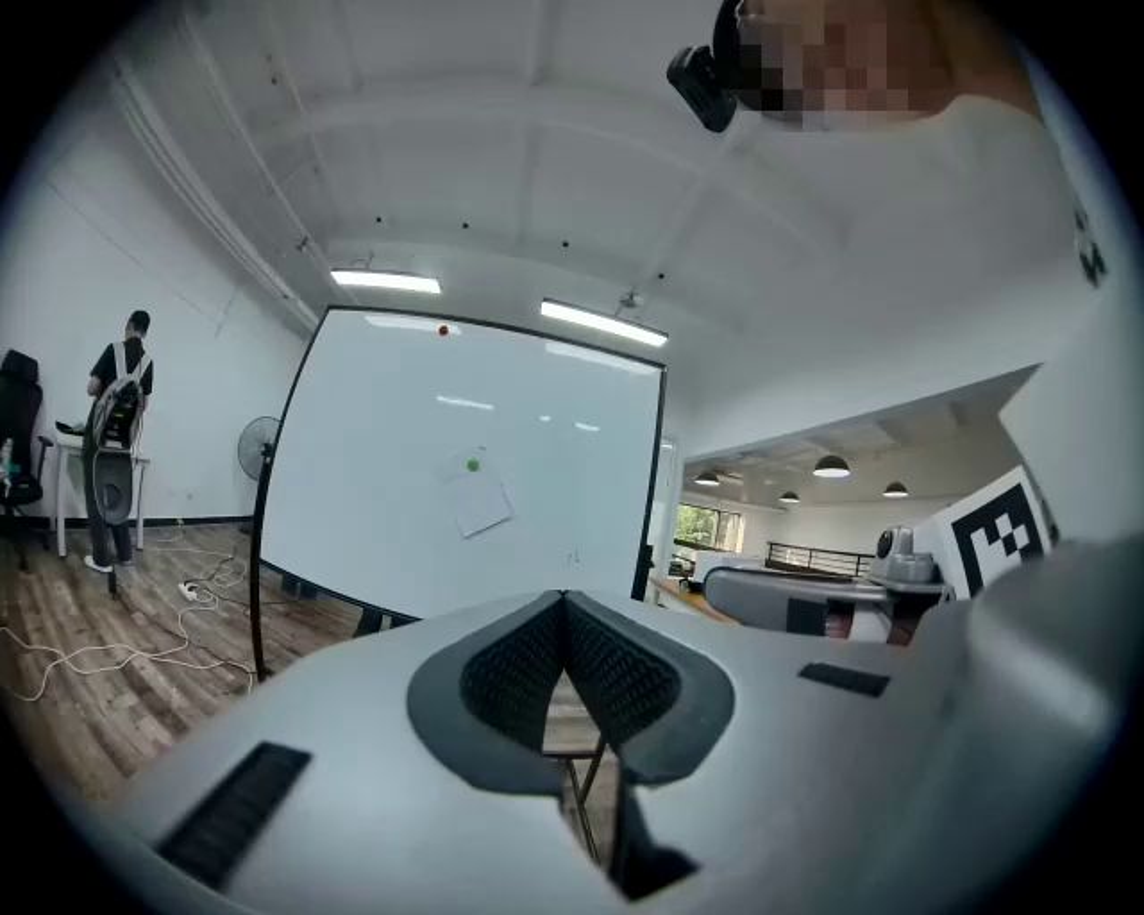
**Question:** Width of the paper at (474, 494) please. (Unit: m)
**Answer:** 0.156 metres

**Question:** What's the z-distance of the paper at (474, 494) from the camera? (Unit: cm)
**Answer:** 69.4 centimetres

